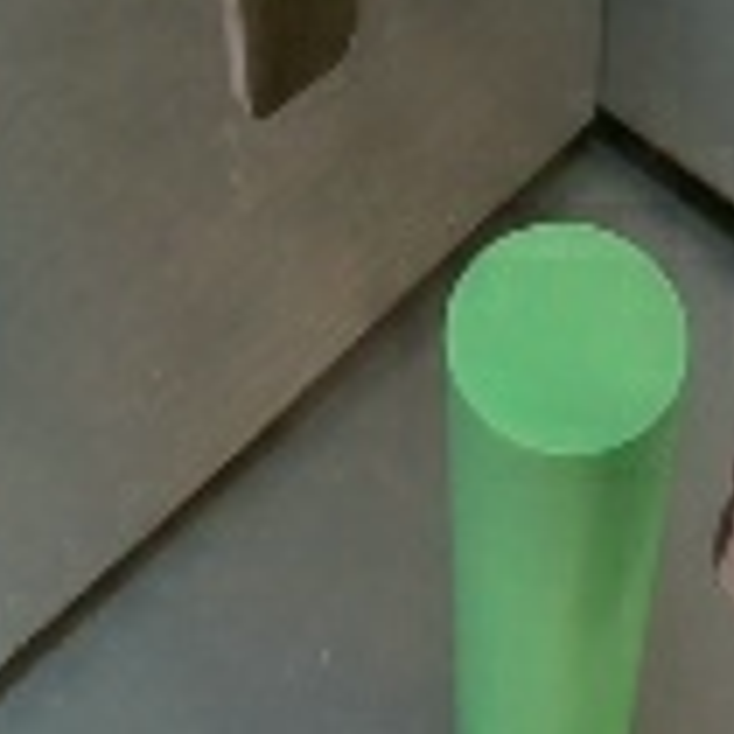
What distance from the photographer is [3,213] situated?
0.790 ft

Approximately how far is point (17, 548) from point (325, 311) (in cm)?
8.4

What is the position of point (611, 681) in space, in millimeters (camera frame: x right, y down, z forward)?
(39, 37, 169)

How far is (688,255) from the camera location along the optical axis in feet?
0.975

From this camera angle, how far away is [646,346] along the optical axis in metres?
0.143

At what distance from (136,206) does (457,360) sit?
0.129 m

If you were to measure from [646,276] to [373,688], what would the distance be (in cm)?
11.0

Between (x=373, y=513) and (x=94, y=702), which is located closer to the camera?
(x=94, y=702)

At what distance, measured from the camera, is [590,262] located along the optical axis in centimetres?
15.2

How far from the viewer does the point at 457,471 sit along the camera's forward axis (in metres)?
0.152

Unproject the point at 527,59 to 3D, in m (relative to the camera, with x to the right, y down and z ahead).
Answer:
(0.044, -0.062, 0.302)

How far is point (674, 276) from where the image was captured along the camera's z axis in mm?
293

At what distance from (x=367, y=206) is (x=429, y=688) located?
96 mm

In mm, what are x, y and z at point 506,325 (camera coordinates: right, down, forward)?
(19, -4, 148)

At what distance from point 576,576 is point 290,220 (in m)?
0.140

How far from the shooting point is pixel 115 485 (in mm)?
249

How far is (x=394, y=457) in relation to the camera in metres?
0.268

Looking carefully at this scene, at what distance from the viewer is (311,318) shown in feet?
0.895

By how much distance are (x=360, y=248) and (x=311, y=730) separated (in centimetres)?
9.5
